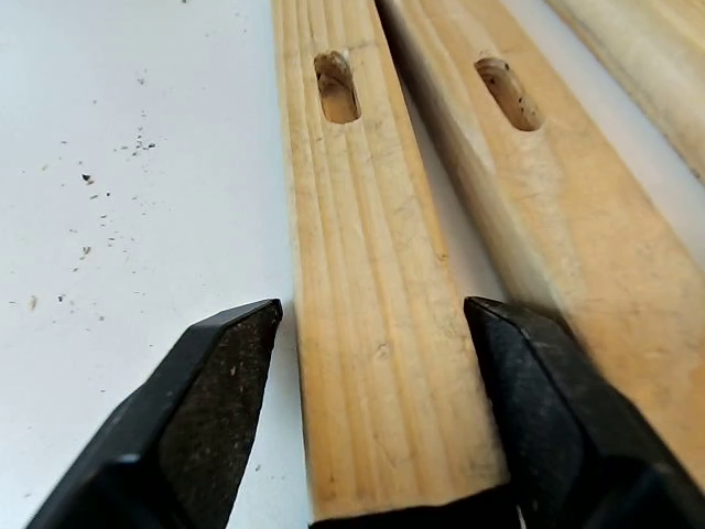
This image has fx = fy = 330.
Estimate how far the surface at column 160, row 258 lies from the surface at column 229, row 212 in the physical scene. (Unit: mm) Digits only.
29
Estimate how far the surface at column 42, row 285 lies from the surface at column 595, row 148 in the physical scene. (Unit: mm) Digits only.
180
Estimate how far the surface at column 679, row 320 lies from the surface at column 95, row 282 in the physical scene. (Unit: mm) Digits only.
166
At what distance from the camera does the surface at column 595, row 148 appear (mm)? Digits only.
93
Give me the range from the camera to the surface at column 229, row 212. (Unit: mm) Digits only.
122
